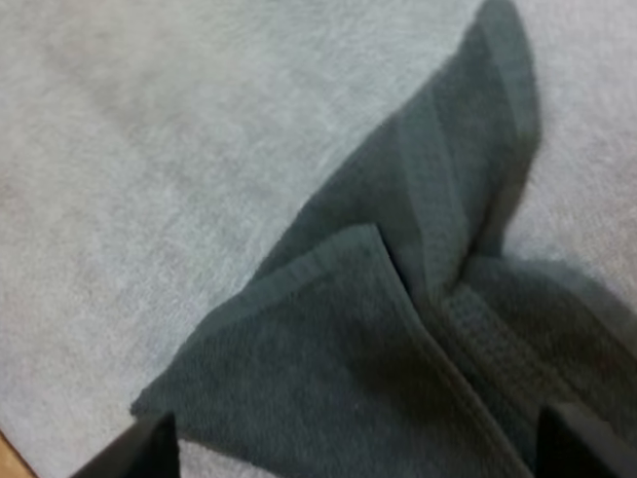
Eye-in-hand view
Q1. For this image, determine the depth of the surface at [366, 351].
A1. 0.311 m

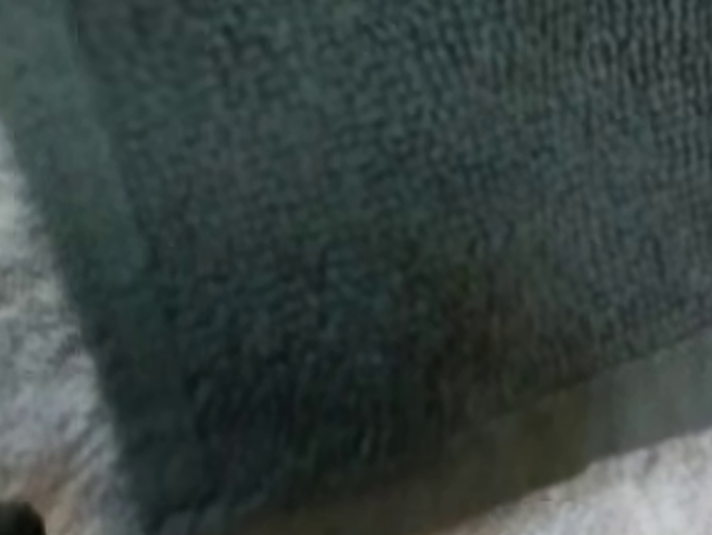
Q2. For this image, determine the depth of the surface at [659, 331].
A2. 0.153 m

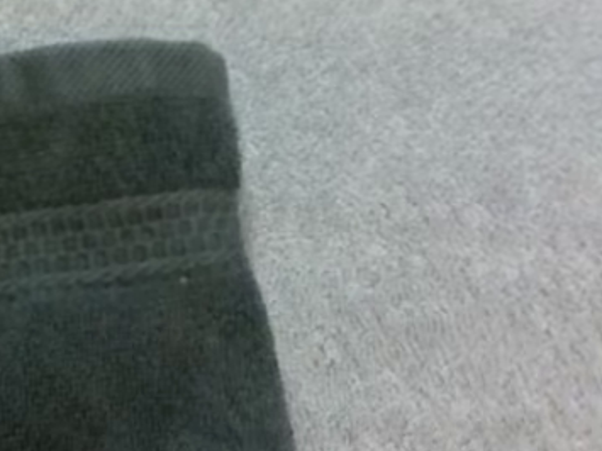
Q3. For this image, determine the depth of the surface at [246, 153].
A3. 0.347 m

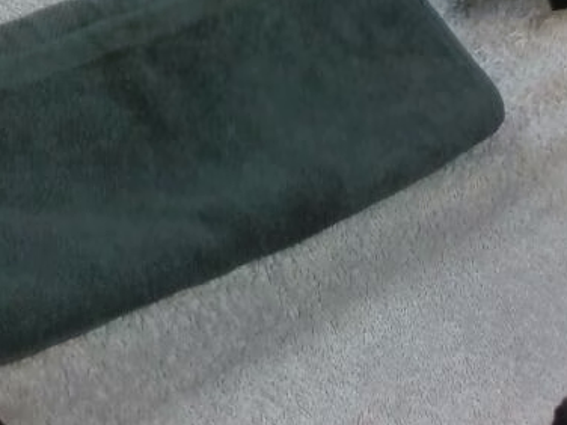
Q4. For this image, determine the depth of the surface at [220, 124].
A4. 0.431 m

